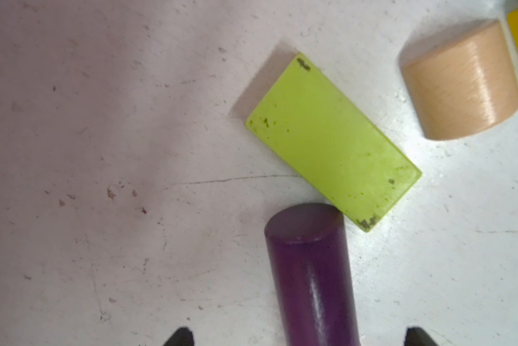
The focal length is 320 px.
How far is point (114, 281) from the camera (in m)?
0.137
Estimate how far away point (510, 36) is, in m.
0.116
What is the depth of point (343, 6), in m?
0.113
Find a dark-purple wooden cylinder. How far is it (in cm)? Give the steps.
Position in the image: (304, 232)
Edges: (279, 302), (352, 292)
Size in the image = sqrt((352 - 279)^2 + (302 - 292)^2) = 74 px
Real size ≈ 2.7 cm
Depth = focal length * real size / size in the image = 320 * 2.7 / 74 = 11.7 cm
